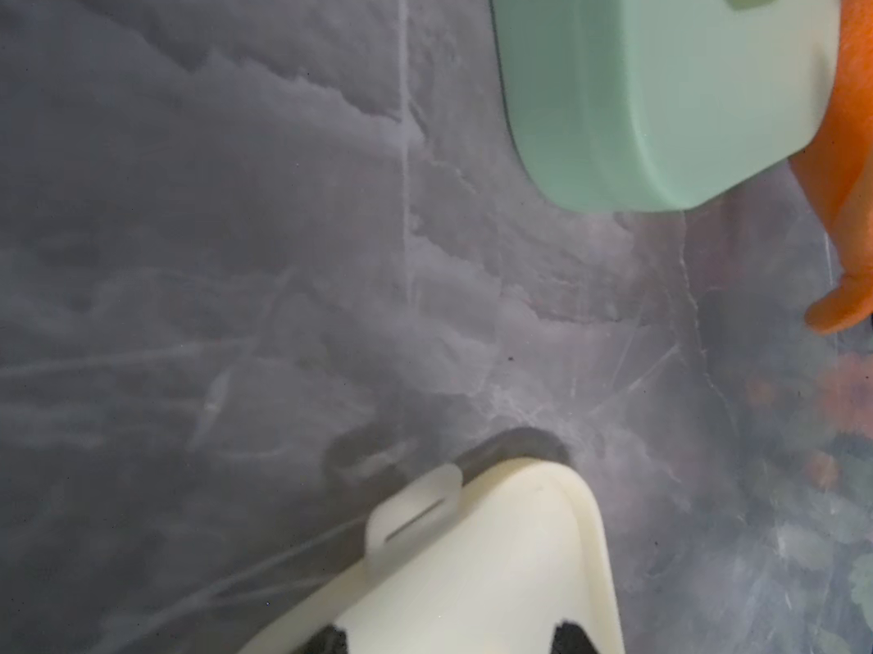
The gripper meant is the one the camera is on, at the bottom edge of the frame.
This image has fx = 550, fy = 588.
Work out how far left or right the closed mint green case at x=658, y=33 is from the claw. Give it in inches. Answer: right by 1.4 inches
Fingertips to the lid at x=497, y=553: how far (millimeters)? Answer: 31 millimeters
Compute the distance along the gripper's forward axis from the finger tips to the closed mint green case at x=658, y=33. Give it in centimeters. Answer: 4.5 centimeters
